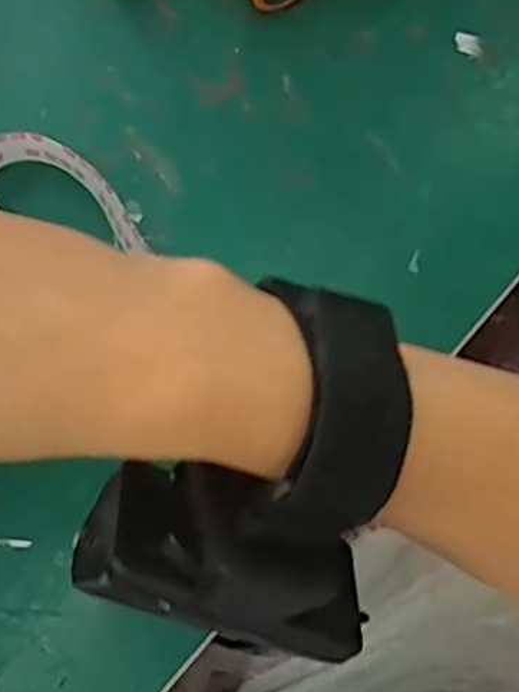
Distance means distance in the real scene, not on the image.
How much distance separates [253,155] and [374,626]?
9.94 inches

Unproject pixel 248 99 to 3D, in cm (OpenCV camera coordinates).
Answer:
(-0.5, -9.5, 32.3)

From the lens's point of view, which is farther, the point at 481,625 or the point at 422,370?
the point at 481,625

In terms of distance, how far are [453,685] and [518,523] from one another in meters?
0.220

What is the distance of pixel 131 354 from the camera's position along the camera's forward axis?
0.522 feet

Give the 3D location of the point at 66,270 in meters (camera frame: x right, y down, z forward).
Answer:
(-0.037, -0.015, 0.159)

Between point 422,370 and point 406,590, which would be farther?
point 406,590

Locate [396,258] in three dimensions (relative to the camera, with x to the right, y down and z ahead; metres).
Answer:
(0.049, -0.032, 0.312)

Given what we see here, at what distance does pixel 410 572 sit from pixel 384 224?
0.697 feet

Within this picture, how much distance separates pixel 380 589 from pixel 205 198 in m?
0.239

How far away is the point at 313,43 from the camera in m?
0.336

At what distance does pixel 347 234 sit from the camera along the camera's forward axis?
1.026 feet

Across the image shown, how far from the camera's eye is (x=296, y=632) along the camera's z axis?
20.3 centimetres

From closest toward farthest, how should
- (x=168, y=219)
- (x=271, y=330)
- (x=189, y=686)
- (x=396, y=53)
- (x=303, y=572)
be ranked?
(x=271, y=330)
(x=303, y=572)
(x=168, y=219)
(x=396, y=53)
(x=189, y=686)

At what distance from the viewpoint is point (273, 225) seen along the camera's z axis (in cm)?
31.0

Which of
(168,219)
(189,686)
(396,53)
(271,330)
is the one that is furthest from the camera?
(189,686)

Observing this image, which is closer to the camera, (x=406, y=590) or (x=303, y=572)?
(x=303, y=572)

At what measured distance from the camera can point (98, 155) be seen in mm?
313

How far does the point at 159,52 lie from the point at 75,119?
0.044 meters

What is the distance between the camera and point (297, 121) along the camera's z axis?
324 mm

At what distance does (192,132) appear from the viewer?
317 mm

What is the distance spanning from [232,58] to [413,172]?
0.083 meters

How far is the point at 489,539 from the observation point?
213 mm
